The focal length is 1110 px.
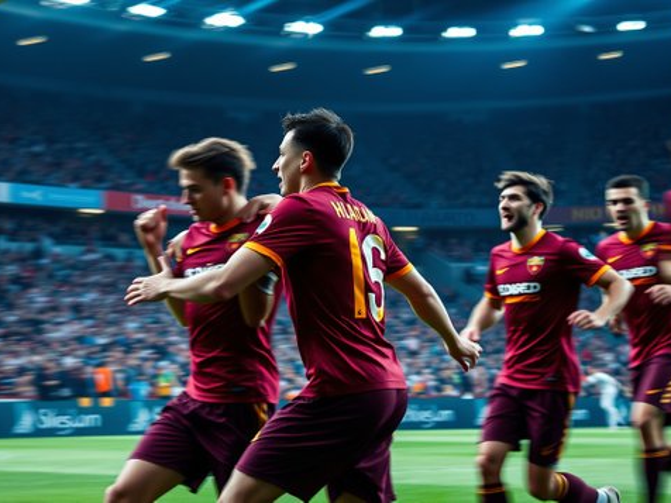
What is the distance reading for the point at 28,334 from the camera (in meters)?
32.1

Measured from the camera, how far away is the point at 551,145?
48313 millimetres

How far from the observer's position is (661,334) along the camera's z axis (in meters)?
8.87

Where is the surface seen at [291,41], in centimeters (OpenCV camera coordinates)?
(-162, -765, 4058)

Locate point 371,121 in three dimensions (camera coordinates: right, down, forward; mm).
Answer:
(1599, -5768, 49518)

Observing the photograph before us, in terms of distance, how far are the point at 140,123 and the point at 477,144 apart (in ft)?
48.4

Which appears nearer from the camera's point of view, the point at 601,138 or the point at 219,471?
the point at 219,471

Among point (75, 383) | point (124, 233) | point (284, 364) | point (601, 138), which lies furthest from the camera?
point (601, 138)

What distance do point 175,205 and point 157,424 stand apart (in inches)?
1387

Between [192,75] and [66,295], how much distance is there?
11.9 m

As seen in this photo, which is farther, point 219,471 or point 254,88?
point 254,88

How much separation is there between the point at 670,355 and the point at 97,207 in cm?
3233

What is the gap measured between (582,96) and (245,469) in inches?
1829

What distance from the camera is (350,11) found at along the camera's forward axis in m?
43.2

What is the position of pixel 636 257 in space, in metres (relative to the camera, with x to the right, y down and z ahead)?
(2.51, 0.05, 9.26)

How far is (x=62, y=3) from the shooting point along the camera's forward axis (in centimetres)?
3474

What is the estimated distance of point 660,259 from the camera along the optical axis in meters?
7.00

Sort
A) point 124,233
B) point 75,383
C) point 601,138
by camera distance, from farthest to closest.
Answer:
point 601,138
point 124,233
point 75,383

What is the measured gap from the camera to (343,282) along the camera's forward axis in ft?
15.7

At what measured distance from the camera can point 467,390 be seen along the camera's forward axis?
34710 mm

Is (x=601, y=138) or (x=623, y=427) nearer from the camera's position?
(x=623, y=427)

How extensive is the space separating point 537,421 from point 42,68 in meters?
36.0

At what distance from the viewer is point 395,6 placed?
145 feet
